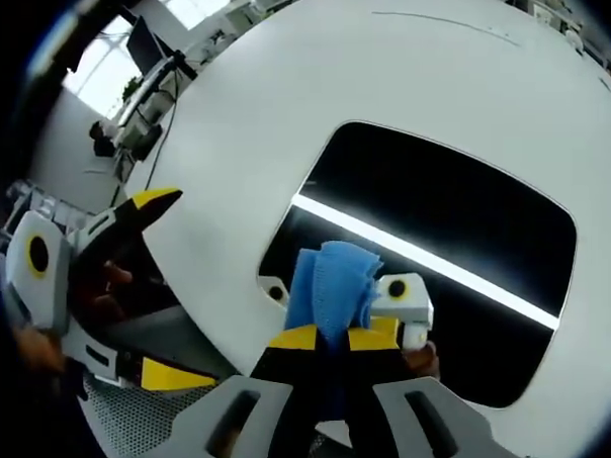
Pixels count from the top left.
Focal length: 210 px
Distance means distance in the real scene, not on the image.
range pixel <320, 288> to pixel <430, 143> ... 13.7 cm
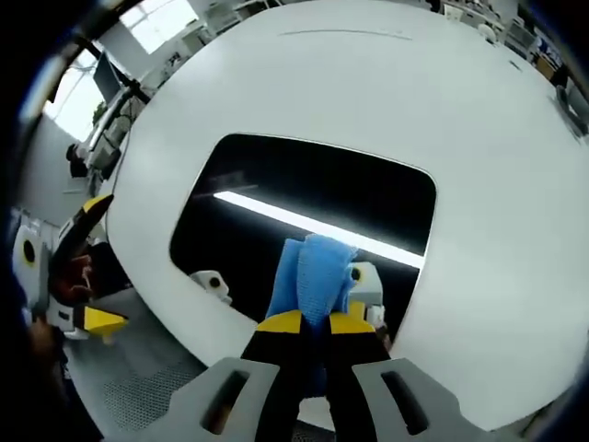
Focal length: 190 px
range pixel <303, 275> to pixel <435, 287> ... 10.1 cm
